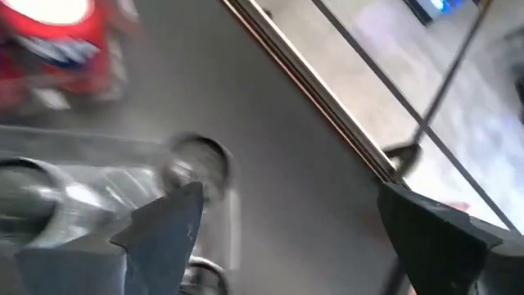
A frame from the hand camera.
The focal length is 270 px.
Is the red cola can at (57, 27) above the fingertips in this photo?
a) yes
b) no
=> a
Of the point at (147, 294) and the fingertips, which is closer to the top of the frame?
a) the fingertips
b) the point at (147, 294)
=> a
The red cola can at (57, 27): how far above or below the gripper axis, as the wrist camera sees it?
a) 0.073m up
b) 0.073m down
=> a
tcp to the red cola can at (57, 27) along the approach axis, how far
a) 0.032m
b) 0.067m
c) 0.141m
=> c
